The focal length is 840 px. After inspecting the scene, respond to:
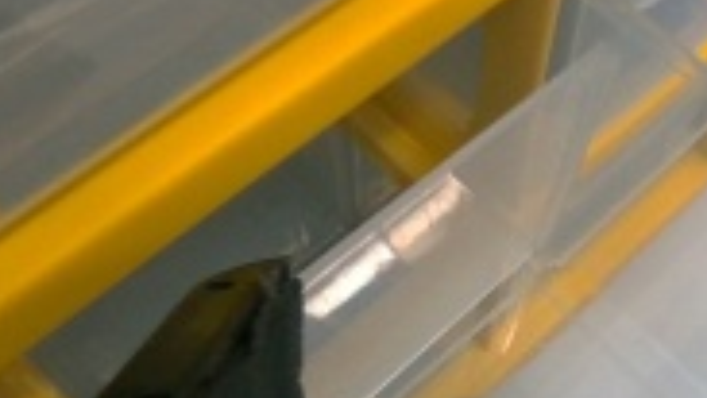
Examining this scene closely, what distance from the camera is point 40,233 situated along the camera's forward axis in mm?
102

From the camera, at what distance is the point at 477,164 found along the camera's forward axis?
13.1 centimetres

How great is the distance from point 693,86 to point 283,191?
0.717 feet

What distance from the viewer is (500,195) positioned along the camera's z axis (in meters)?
0.144

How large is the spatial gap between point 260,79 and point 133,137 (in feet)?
0.058

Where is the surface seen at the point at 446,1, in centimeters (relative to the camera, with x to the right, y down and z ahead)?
(1.3, -2.7, 12.0)

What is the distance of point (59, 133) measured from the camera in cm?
10.1

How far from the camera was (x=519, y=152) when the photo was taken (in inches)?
5.47

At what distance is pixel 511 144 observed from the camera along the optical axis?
0.135 meters

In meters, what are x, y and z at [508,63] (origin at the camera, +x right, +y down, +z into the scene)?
(0.031, -0.027, 0.170)

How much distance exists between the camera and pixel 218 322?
0.087 m

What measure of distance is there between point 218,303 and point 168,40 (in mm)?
31

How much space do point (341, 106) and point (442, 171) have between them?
0.063ft

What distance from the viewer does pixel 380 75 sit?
0.120 metres

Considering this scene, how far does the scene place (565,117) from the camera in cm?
14.2

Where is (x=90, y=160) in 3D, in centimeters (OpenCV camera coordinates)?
(-3.0, -0.4, 10.3)
